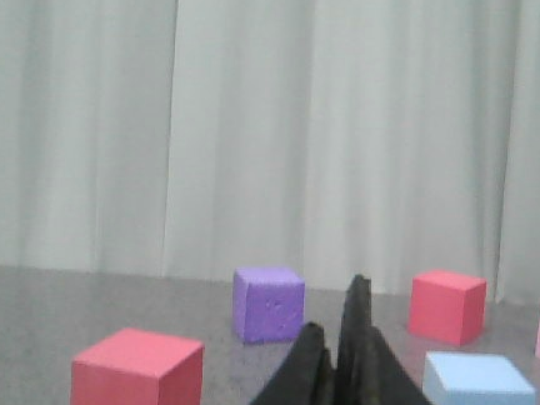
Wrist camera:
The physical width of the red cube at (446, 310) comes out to 8.1 cm.
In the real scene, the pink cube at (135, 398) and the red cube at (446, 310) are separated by 35.7 cm, point to point.
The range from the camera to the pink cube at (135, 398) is 36.9 cm.
